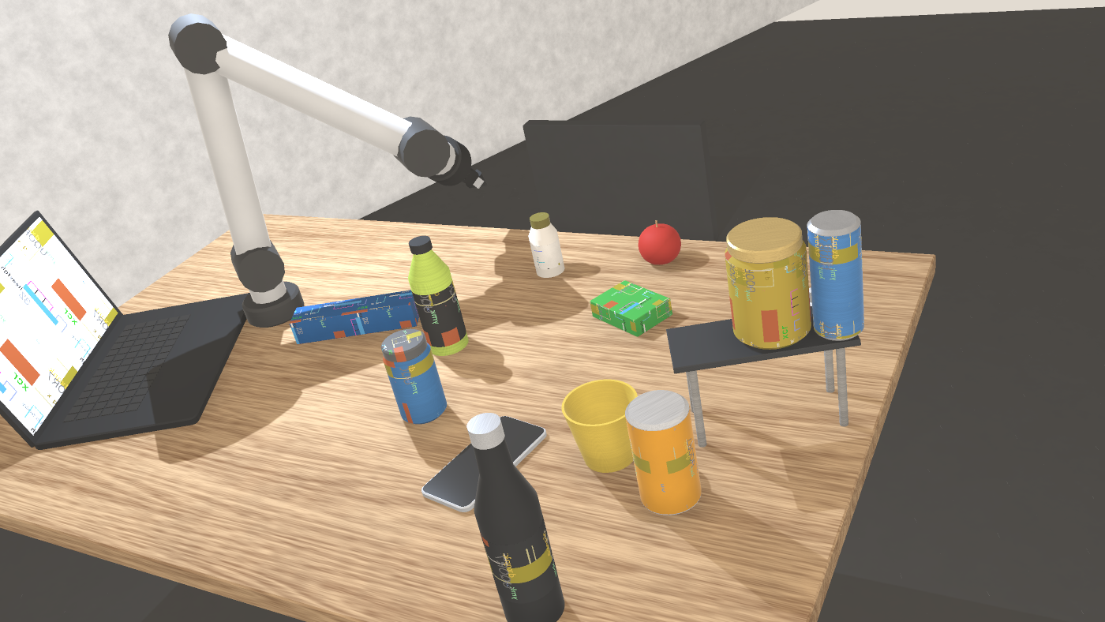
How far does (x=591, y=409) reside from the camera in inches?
46.57

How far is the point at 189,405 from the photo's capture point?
142.2cm

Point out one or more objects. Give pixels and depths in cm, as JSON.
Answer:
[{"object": "laptop", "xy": [99, 350], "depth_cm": 161.8}, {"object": "can", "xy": [836, 274], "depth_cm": 104.0}]

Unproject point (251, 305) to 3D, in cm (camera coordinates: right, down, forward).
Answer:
(-47.5, -0.9, 160.2)

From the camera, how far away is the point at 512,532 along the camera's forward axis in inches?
35.75

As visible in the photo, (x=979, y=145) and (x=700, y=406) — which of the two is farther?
(x=979, y=145)

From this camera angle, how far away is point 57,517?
4.183 ft

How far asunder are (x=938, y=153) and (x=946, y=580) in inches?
83.92

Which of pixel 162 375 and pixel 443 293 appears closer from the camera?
pixel 443 293

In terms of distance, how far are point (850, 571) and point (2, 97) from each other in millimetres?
2958

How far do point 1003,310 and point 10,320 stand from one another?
2486 mm

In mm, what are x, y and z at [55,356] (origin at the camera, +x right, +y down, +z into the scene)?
(-743, 68, 1518)

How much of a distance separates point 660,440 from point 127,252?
317.8cm

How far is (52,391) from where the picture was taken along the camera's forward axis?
4.865 feet

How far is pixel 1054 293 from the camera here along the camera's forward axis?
288.9 cm

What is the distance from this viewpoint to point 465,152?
1.559 metres

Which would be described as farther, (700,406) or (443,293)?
(443,293)

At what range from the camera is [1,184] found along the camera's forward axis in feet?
11.087
